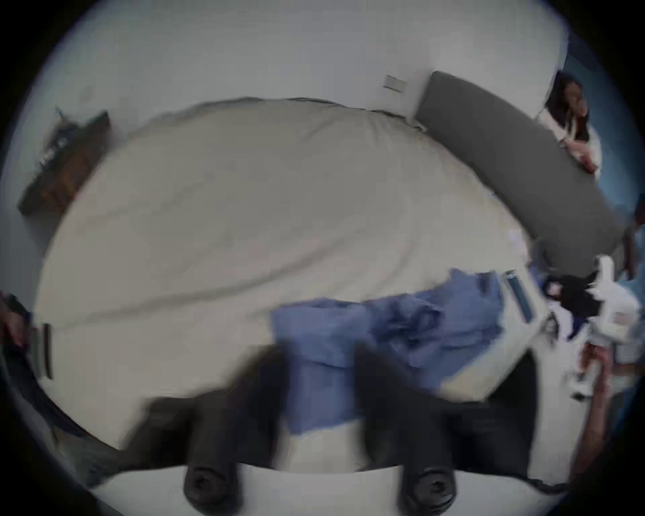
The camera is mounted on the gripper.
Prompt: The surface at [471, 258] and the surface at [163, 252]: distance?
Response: About 68.7 centimetres.

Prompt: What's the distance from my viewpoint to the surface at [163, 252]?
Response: About 28.0 centimetres.

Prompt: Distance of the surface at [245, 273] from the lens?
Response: About 28.8 centimetres.

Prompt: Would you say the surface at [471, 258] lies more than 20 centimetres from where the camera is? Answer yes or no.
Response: Yes.

